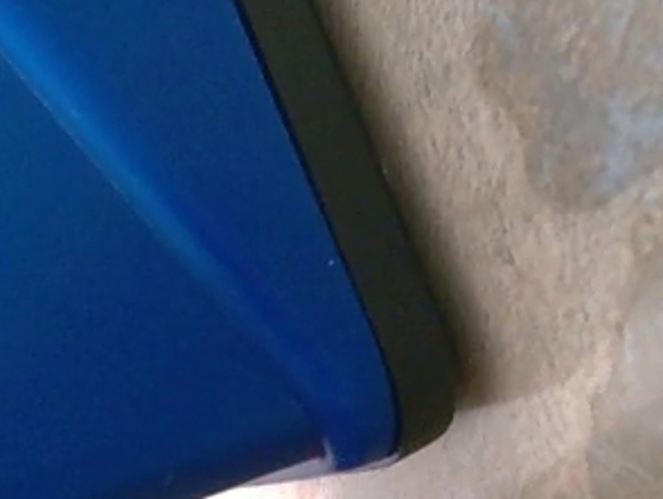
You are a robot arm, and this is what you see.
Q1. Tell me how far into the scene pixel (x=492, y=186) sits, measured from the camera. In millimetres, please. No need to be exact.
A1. About 56 millimetres

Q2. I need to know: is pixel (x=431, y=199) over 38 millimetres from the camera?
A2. Yes

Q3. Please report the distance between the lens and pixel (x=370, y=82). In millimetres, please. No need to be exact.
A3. About 64 millimetres

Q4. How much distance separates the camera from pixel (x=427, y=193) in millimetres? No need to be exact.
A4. About 62 millimetres

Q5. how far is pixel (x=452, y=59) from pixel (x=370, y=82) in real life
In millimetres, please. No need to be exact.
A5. About 9 millimetres

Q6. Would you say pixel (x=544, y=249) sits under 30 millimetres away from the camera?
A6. No

